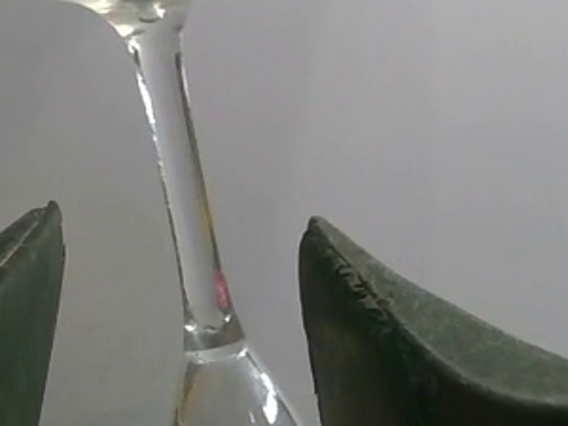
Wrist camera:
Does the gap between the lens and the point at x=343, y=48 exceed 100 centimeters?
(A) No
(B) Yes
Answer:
(A)
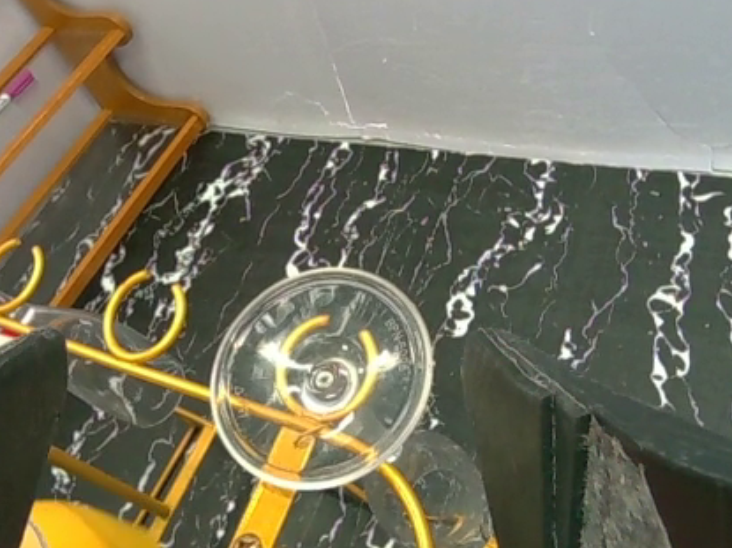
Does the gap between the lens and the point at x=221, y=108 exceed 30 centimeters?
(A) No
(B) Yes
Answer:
(B)
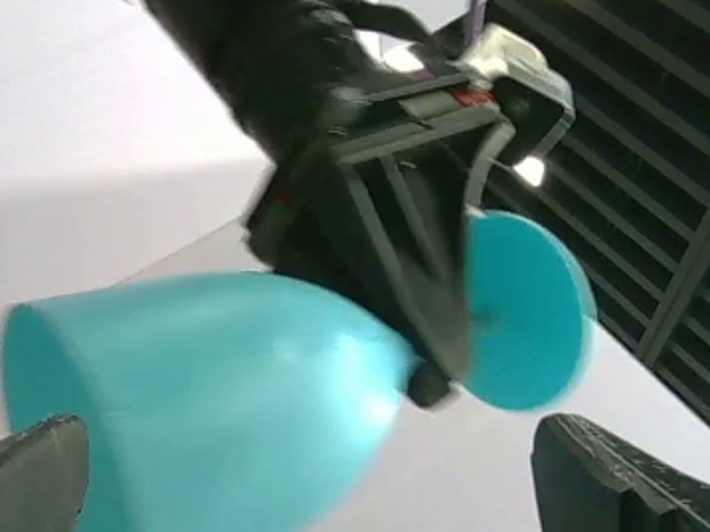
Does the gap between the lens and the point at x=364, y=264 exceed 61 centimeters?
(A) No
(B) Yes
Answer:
(A)
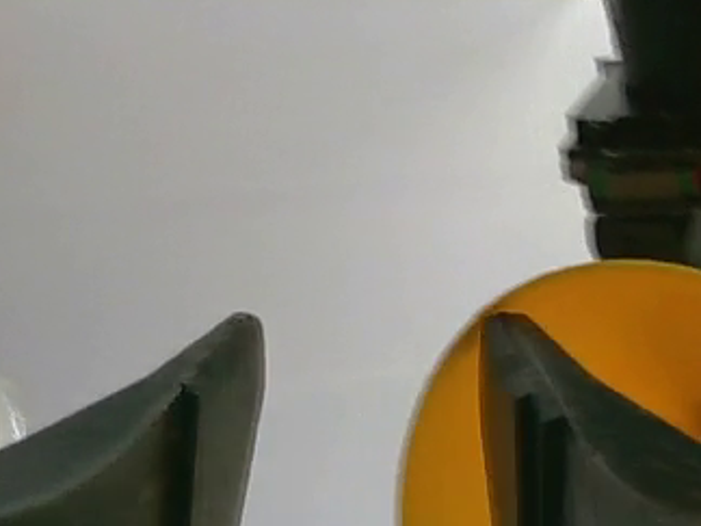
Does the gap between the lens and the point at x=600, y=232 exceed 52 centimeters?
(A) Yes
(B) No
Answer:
(B)
